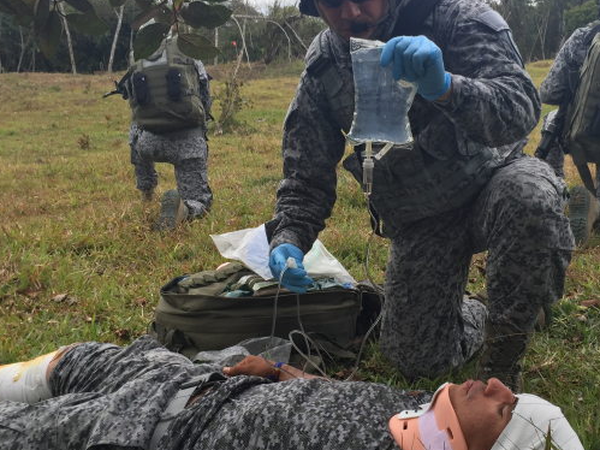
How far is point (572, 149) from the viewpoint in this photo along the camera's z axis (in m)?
4.41

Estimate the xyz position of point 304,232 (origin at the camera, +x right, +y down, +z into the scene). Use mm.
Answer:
(24, 35, 2668)

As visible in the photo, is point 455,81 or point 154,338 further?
point 154,338

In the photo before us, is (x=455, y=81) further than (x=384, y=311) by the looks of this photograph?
No

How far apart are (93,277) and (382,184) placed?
2.15 m

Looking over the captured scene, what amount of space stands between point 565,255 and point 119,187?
5799mm

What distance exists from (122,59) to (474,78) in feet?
136

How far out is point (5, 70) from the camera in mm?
44271

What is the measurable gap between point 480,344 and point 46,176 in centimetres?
701

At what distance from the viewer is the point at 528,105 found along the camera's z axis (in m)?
2.08

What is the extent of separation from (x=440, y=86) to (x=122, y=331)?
81.7 inches

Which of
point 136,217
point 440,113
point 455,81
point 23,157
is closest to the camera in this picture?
point 455,81

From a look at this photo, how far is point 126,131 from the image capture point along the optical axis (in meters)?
12.9

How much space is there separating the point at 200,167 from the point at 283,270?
320 cm

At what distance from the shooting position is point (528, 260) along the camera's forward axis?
2.10 meters

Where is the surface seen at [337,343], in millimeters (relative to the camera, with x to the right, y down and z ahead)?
(178, 557, 2801)

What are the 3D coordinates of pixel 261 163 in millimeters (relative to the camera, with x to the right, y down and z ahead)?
(-518, -847, 8140)

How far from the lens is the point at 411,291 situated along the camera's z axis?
2599 mm

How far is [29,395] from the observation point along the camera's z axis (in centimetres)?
232

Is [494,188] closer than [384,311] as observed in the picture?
Yes

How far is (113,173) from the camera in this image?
8.09 metres

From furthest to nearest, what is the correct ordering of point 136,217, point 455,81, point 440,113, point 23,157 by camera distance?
point 23,157 → point 136,217 → point 440,113 → point 455,81

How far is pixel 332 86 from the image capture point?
2546 mm
